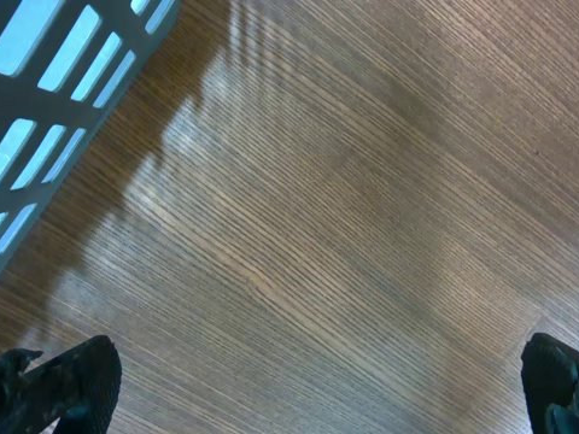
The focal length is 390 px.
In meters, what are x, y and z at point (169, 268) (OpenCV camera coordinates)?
(-0.066, 0.028, 0.222)

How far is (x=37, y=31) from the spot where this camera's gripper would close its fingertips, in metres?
0.104

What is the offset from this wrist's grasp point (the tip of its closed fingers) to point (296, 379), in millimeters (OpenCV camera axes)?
(-3, 62, 137)

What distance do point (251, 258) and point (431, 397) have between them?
0.143 meters

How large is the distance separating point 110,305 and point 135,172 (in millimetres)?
74

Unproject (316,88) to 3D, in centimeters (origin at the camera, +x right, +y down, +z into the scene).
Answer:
(1.5, -7.2, 21.8)

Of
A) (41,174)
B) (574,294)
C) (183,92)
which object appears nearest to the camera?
(41,174)

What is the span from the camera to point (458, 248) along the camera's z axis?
0.757 ft

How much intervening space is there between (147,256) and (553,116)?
0.833 feet

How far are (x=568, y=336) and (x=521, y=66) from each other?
17.6cm

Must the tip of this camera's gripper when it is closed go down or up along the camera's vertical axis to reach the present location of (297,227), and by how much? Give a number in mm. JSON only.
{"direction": "up", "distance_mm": 28}

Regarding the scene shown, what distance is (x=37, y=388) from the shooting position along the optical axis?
7.4cm

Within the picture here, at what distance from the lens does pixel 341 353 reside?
23.2 cm

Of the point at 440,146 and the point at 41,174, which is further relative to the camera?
the point at 440,146

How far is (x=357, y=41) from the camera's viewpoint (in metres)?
0.217

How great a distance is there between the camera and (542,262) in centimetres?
23.5

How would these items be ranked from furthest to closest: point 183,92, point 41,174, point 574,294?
point 574,294
point 183,92
point 41,174

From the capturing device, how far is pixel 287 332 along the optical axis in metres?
0.229

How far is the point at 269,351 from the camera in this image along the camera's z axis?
0.229m

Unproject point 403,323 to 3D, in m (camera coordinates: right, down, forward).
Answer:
(0.069, 0.065, 0.233)

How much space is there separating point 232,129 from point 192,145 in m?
0.023

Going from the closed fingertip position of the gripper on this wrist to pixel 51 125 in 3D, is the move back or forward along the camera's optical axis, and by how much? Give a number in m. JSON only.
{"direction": "forward", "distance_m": 0.045}

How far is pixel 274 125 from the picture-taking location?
219mm

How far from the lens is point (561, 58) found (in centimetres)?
22.4

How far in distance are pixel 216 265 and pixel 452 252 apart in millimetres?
140

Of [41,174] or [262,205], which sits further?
[262,205]
